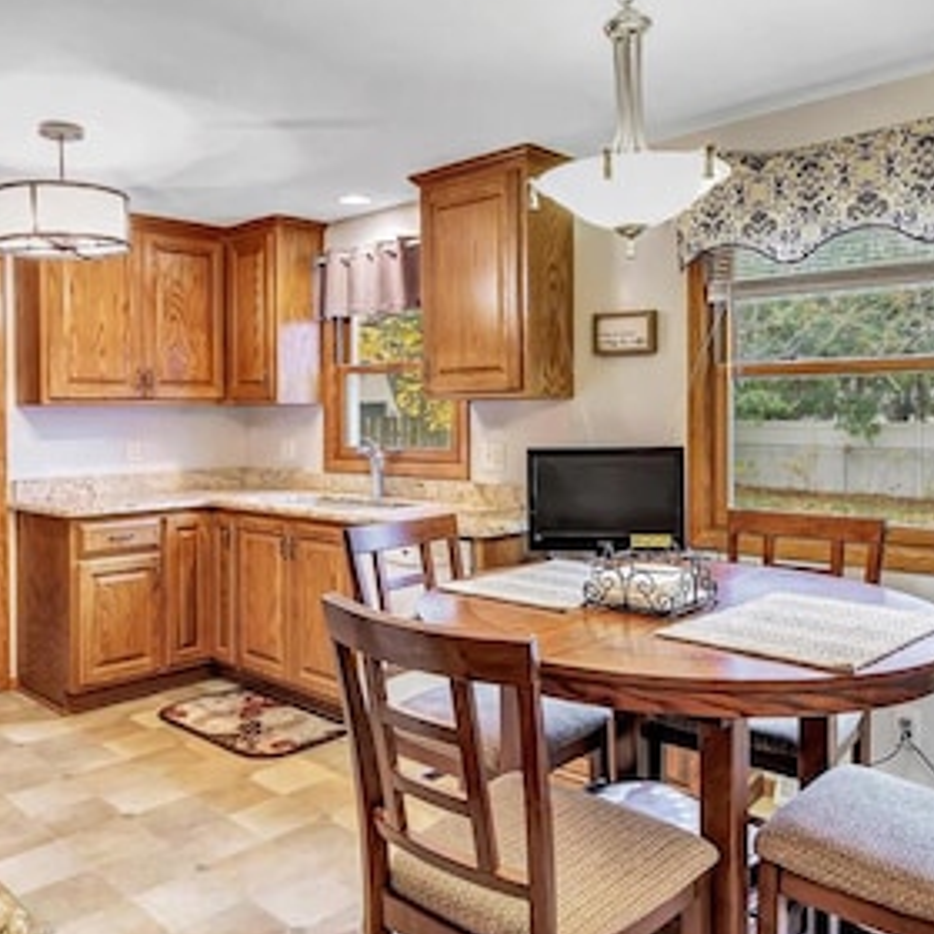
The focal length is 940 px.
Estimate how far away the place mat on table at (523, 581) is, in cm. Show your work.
Endpoints: (441, 585), (585, 584)
Real size ≈ 35.7 cm
Size in the image = √((585 - 441)² + (585 - 584)²) = 144 px
Distance from the camera = focal length × real size / size in the image = 940 × 35.7 / 144 = 233.0 cm
